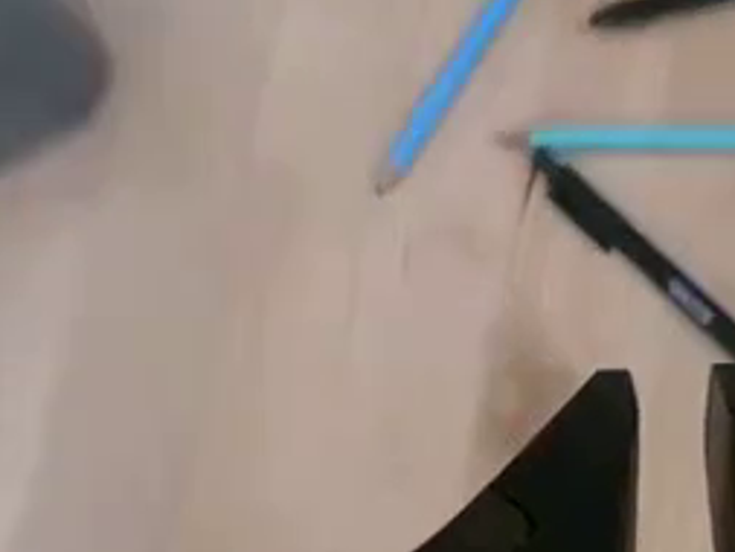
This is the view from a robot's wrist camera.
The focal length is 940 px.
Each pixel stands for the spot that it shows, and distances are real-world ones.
the spot at (248, 204) ↔ the spot at (33, 437) distance: 104 millimeters
sensor-to-spot at (33, 437) distance: 341 millimeters
the spot at (120, 437) depth value: 338 millimeters
